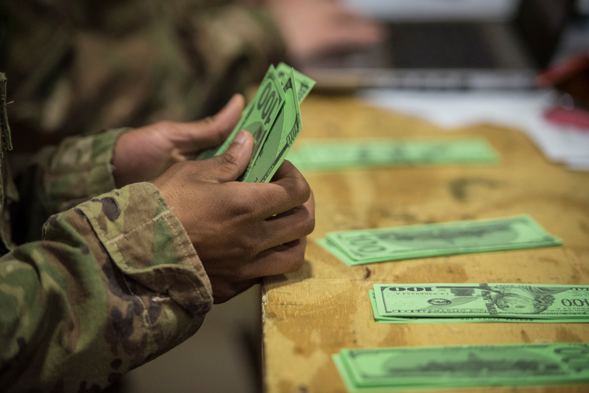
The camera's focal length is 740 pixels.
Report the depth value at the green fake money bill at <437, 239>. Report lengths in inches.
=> 19.6 in
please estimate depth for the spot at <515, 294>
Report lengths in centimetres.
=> 43.8 cm
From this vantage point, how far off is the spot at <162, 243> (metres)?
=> 0.409 m
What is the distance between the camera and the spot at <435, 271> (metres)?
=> 0.462 m
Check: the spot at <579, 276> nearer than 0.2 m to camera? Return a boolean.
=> false
